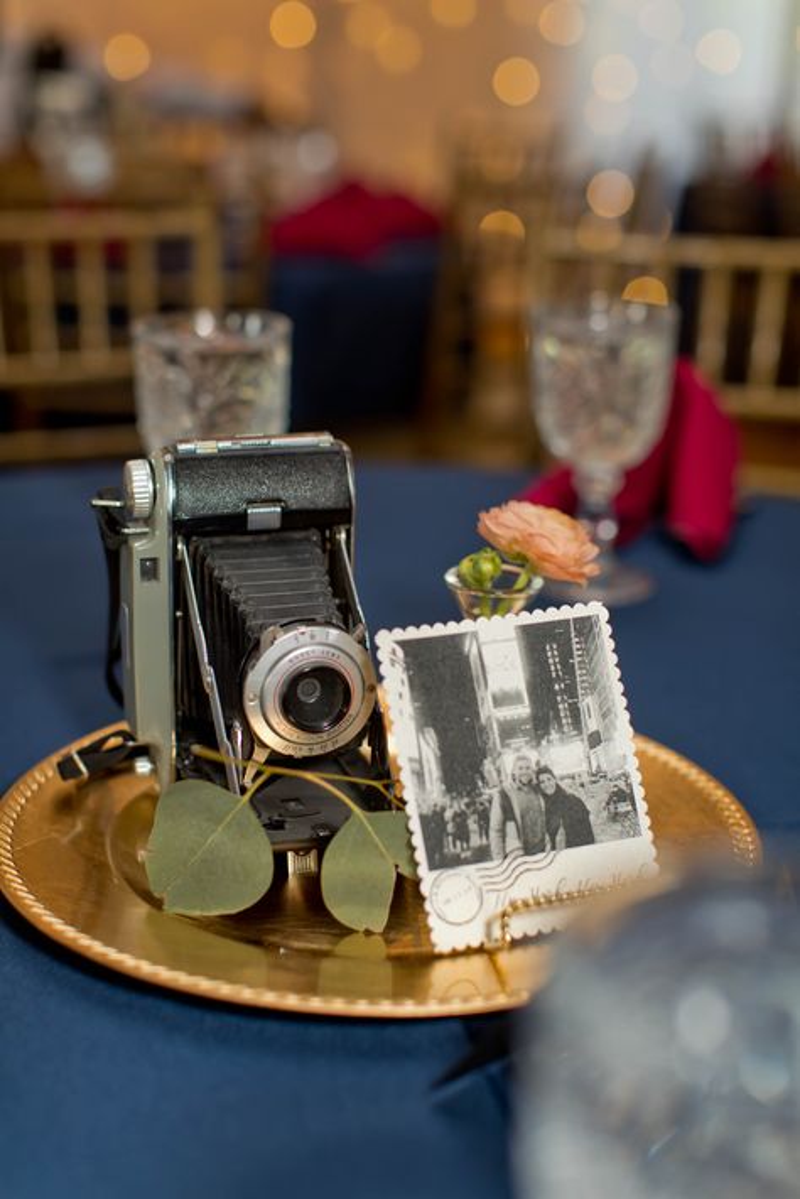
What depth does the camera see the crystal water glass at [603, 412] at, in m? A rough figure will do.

1.29 metres

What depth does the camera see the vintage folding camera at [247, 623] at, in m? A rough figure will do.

0.89 metres

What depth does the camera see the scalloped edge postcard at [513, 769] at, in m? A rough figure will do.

0.85 metres

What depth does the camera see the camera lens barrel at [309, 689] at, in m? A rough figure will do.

0.88 metres

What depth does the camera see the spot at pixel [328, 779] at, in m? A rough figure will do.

0.90 metres

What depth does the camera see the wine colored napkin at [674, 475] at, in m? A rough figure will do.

1.38 metres

